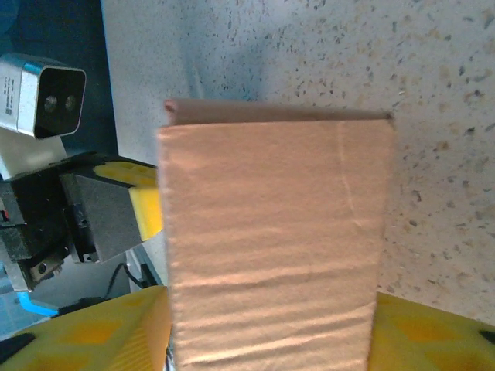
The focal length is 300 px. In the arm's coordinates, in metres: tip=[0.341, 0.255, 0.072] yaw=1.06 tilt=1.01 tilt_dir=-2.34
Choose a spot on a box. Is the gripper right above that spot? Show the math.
Box: pixel (274, 189)
Where the gripper would land: (379, 250)
Error right in the image ~ 0.023 m (as if seen from straight overhead; perspective puts the point's pixel left of the landing spot)
Error up in the image ~ 0.041 m
Image right, in the arm's axes = (cos(yaw), sin(yaw)) = (cos(1.06), sin(1.06)) = (0.489, 0.872)
Image up, in the arm's axes = (-sin(yaw), cos(yaw)) = (-0.872, 0.489)
Move = error right * image right + error up * image up = 0.023 * (0.489, 0.872) + 0.041 * (-0.872, 0.489) = (-0.025, 0.040) m
Goal = tip + move = (0.341, 0.255) + (-0.025, 0.040) = (0.316, 0.295) m
Length of the move = sqrt((-0.025)**2 + 0.040**2) = 0.047 m
Lined up (within 0.02 m)? 0.047 >= 0.02, so no
